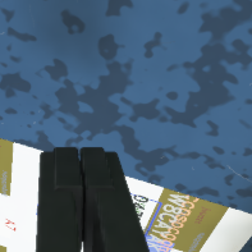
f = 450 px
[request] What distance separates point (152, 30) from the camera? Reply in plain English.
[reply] Its depth is about 15.6 centimeters.
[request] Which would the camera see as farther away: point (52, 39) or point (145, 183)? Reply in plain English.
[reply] Point (145, 183) is deeper.
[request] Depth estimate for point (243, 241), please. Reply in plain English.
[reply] Approximately 22.9 centimeters.
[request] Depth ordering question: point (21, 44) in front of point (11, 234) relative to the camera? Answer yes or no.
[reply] yes
